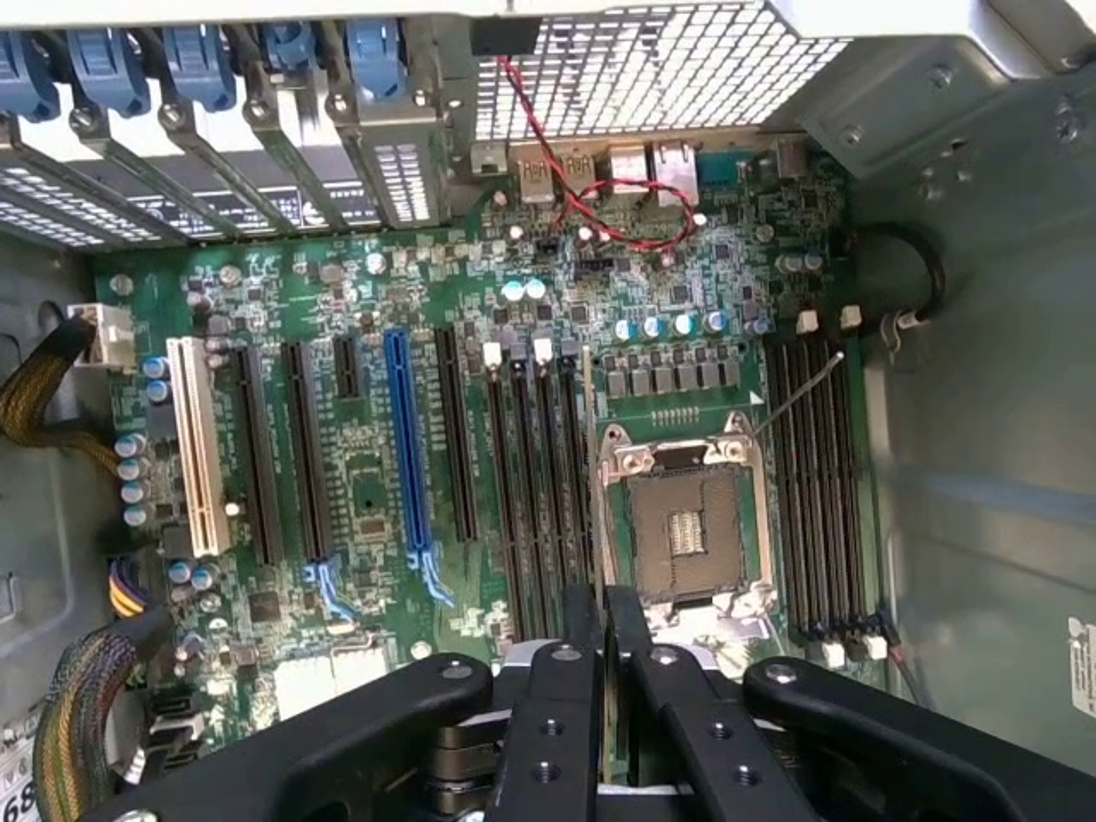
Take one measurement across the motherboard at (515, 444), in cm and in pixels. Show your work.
Actual size ≈ 32.3 cm
Endpoints: (124, 482), (863, 411)
Size in pixels = sqrt((863 - 124)^2 + (482 - 411)^2) = 742 px
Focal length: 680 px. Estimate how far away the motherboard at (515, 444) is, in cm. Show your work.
Depth = focal length * actual size / size in pixels = 680 * 32.3 / 742 = 29.6 cm
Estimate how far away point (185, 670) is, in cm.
27.9
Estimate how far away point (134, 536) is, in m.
0.274
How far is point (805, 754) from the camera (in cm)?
9.7
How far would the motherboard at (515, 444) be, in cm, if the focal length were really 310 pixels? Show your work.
Depth = focal length * actual size / size in pixels = 310 * 32.3 / 742 = 13.5 cm
